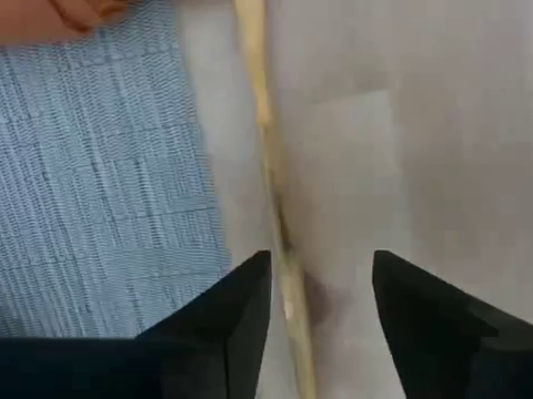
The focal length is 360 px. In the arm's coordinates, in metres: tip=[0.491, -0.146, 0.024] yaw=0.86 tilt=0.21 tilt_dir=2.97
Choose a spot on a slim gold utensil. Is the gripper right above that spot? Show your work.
Slim gold utensil: at (269, 200)
Going straight down, the gripper lands at: (321, 243)
Error right in the image ≈ -0.019 m
Error up in the image ≈ 0.016 m
Image right, in the arm's axes = (cos(yaw), sin(yaw)) = (cos(0.86), sin(0.86)) = (0.652, 0.758)
Image up, in the arm's axes = (-sin(yaw), cos(yaw)) = (-0.758, 0.652)
Move = error right * image right + error up * image up = -0.019 * (0.652, 0.758) + 0.016 * (-0.758, 0.652) = (-0.025, -0.004) m
Goal = tip + move = (0.491, -0.146) + (-0.025, -0.004) = (0.466, -0.150) m
Distance to move = sqrt((-0.025)^2 + (-0.004)^2) = 0.025 m
Lined up (within 0.02 m)? 0.025 >= 0.02, so no
